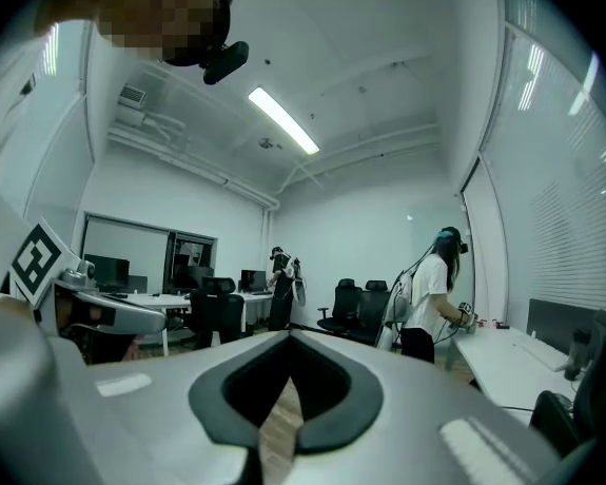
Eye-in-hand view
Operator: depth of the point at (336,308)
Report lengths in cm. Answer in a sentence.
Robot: The depth of the point at (336,308) is 265.6 centimetres.
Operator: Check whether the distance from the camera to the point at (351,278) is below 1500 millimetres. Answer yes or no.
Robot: no
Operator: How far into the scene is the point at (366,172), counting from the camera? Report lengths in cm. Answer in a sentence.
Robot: The distance from the camera to the point at (366,172) is 296.6 centimetres.
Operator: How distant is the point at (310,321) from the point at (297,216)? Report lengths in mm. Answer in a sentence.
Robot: A straight line from the point at (297,216) to the point at (310,321) would be 2338 millimetres long.
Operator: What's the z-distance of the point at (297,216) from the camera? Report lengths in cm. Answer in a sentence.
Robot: The range from the camera to the point at (297,216) is 372.2 centimetres.
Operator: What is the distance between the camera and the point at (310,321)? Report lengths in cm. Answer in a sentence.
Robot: From the lens, the point at (310,321) is about 307.1 centimetres away.
